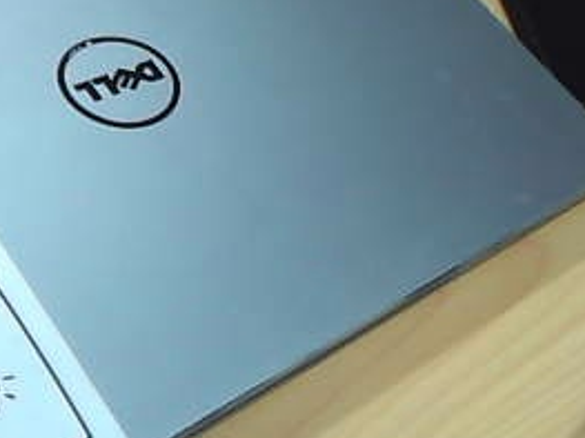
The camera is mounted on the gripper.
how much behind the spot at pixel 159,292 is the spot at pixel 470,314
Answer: around 5.0 centimeters
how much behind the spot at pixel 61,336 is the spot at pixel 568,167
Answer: around 9.2 centimeters
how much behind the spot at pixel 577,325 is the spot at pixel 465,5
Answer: around 5.4 centimeters
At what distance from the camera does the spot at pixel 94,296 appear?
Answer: around 28.9 centimeters
